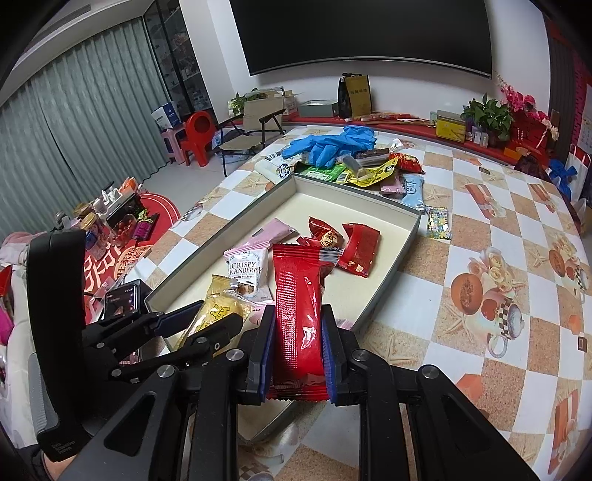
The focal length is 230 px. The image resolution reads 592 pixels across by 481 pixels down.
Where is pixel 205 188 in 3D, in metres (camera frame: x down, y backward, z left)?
(-0.522, -1.683, 0.751)

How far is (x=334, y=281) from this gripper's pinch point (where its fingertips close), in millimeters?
113

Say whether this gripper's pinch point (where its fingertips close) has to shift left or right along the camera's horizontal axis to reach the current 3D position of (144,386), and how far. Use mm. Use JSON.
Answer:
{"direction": "left", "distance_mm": 54}

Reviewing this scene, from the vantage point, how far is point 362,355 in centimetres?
7.8

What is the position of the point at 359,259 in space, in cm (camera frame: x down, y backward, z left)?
(0.7, -23.0, -6.3)

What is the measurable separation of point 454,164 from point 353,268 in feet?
1.088

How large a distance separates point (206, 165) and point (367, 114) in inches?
61.33

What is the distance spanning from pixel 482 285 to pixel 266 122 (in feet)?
4.639

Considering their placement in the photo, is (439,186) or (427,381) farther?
(439,186)

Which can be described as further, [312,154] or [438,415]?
[312,154]

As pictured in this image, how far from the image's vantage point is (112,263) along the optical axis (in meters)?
0.557

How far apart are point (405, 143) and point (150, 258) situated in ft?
1.848

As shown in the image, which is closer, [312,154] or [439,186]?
[439,186]

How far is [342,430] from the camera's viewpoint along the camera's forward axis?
141 millimetres

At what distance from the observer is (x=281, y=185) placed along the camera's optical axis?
0.336m

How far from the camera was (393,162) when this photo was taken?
12.78 inches

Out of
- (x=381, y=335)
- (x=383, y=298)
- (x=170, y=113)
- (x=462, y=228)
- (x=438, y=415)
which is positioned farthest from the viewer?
(x=170, y=113)

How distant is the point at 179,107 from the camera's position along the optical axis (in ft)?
6.821

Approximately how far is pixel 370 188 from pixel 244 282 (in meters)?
0.241

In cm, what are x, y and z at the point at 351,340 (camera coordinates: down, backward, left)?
(3.7, -9.1, -2.3)

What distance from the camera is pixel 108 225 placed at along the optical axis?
2.033 ft

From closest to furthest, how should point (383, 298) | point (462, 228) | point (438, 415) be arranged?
point (438, 415)
point (383, 298)
point (462, 228)

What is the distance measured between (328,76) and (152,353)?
185.4 centimetres

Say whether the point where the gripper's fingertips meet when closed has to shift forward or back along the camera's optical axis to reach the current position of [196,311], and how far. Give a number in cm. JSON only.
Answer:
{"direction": "forward", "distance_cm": 5.1}

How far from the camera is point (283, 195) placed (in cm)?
34.8

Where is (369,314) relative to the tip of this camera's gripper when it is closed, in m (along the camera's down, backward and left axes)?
(0.023, -0.078, -0.067)

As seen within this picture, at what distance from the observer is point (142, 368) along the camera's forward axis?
0.303 ft
